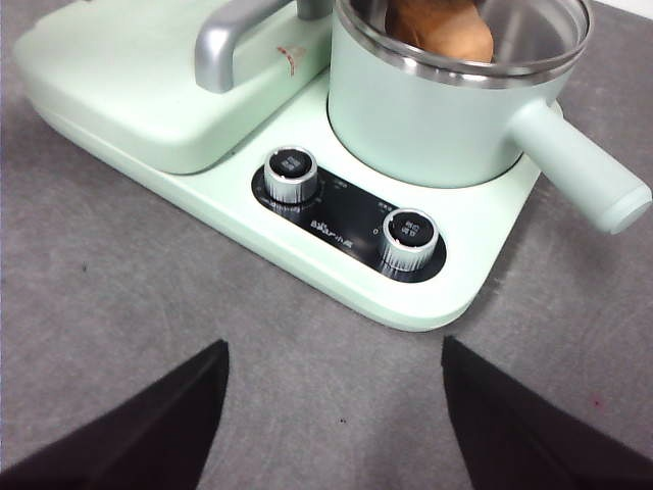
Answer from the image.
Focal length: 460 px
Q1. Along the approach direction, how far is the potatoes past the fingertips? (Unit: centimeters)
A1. 21.1 centimeters.

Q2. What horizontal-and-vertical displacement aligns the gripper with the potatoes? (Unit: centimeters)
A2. 6.6 centimeters right, 9.3 centimeters up.

